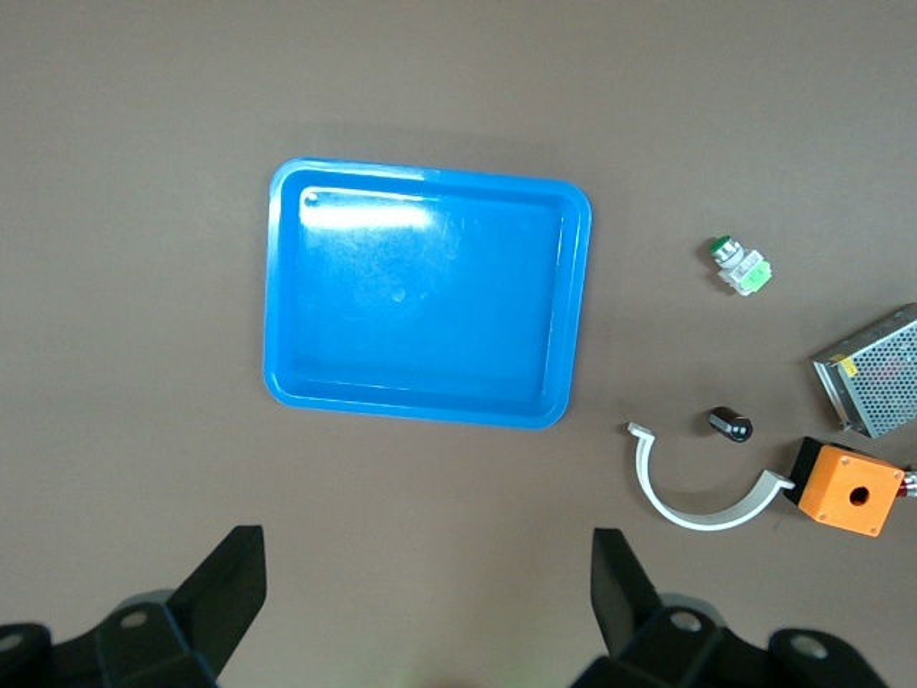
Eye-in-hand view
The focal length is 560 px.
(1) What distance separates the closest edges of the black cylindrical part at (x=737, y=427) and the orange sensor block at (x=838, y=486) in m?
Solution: Around 0.085 m
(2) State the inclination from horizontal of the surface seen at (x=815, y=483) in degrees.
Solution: Around 85 deg
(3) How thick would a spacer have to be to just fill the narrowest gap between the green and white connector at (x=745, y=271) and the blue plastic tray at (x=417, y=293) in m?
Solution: Around 0.130 m
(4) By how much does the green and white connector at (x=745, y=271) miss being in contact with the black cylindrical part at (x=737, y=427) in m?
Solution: Around 0.127 m
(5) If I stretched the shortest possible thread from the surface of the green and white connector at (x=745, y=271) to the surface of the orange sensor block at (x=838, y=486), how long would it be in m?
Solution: Around 0.184 m
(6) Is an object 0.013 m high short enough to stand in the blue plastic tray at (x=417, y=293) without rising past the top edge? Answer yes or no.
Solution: Yes
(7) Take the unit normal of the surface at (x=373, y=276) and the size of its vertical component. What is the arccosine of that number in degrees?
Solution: Around 0 deg
